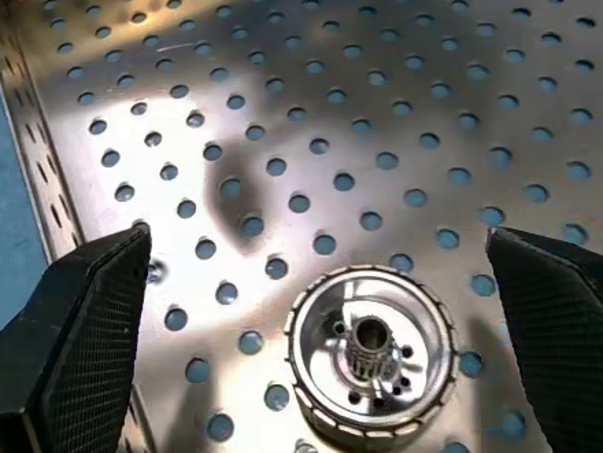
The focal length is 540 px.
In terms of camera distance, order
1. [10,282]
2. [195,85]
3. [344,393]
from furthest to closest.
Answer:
1. [195,85]
2. [10,282]
3. [344,393]

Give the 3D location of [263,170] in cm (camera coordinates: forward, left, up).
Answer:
(16.2, 1.2, 1.7)

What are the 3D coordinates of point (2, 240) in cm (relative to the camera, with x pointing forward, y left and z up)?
(15.2, 8.8, -0.4)

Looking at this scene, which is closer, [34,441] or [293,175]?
[34,441]

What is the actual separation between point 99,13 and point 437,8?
0.13m

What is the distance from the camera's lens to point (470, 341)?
0.446 feet

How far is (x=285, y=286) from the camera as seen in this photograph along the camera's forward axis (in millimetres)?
145

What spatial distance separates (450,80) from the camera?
17.6 centimetres

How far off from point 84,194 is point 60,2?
9.1 centimetres

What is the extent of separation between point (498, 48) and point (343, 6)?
0.183ft

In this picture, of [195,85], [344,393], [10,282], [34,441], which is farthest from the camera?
[195,85]

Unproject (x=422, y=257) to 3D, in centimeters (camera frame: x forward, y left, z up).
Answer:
(14.8, -3.2, -0.8)

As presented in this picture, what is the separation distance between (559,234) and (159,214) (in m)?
0.11

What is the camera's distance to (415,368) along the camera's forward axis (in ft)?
0.40

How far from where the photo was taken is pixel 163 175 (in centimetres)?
16.3

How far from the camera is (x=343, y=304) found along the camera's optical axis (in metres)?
0.13

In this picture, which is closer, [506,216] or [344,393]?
[344,393]

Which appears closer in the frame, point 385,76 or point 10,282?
point 10,282

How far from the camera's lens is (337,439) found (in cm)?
12.6

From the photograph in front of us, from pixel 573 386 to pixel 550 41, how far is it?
0.469 ft

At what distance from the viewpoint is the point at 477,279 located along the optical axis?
14.5 cm

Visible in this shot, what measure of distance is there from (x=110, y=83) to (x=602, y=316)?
16.1cm

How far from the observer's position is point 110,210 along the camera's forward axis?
157 millimetres
